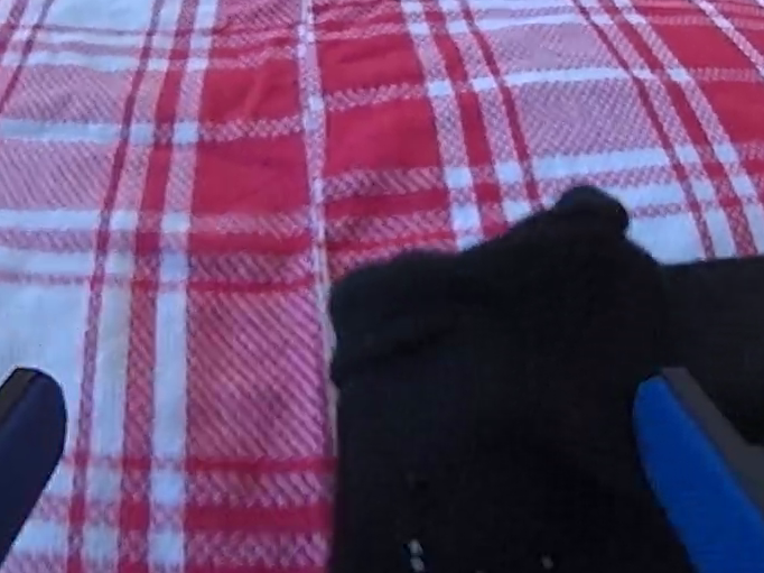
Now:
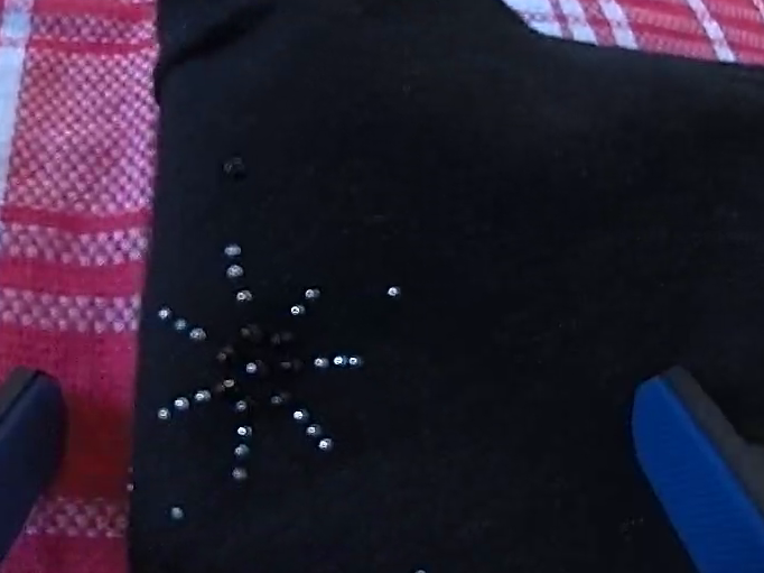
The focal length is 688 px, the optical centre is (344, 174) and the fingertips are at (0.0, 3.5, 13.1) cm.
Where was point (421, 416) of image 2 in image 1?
out of view
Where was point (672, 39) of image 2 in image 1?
out of view
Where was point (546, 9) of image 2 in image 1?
[679, 198]
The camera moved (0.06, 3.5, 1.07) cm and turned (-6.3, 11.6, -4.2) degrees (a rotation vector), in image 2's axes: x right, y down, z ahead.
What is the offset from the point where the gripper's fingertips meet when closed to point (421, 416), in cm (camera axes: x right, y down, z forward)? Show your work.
Match in image 1: out of view, so can't triangulate
Depth by eye ≈ 9.5 cm
Right of the camera ≈ 1.1 cm
Down from the camera ≈ 3.5 cm
Offset = (right, down, depth) - fingertips = (1.1, 3.5, 9.5) - (0.0, 3.5, 13.1) = (1.1, 0.0, -3.6) cm
Between the fingers? maybe
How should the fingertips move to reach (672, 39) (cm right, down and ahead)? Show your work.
Match in image 1: out of view, so can't triangulate
Depth by eye ≈ 17.6 cm
Right of the camera ≈ 9.3 cm
Down from the camera ≈ -3.8 cm
Offset = (right, down, depth) - fingertips = (9.3, -3.8, 17.6) - (0.0, 3.5, 13.1) = (9.3, -7.3, 4.5) cm
Between the fingers? no
